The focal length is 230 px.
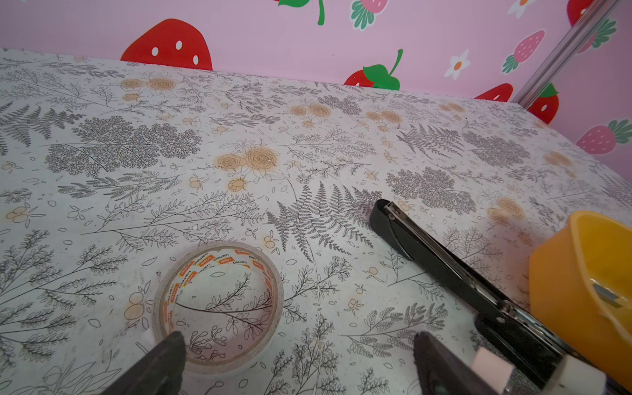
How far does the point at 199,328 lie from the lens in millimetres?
168

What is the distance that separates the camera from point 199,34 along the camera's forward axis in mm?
429

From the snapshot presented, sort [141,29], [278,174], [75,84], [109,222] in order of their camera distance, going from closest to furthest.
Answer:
[109,222]
[278,174]
[75,84]
[141,29]

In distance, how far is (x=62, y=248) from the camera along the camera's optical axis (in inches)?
7.13

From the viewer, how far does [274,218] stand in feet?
0.826

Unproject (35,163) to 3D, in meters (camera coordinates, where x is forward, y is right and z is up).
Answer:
(0.227, -0.291, 0.034)

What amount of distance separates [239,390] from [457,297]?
21.7cm

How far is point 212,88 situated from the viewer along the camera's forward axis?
395 millimetres

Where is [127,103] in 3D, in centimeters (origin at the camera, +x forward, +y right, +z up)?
(32.1, -26.6, 12.4)

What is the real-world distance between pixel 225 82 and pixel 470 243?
446mm

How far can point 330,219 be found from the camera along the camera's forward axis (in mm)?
269

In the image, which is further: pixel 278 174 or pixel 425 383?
pixel 278 174

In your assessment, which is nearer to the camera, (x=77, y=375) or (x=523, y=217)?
(x=77, y=375)

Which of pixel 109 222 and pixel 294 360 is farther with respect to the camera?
pixel 109 222

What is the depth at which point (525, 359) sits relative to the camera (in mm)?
204

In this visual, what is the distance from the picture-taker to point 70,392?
12.9cm

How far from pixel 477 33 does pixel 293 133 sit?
522 mm

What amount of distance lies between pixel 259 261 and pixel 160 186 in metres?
0.145

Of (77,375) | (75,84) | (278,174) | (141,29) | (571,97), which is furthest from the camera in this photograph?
(571,97)

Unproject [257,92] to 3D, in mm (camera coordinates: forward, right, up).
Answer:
(421, -107, 173)

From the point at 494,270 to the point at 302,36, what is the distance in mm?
485

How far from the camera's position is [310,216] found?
266 mm

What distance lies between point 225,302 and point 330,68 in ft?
1.647
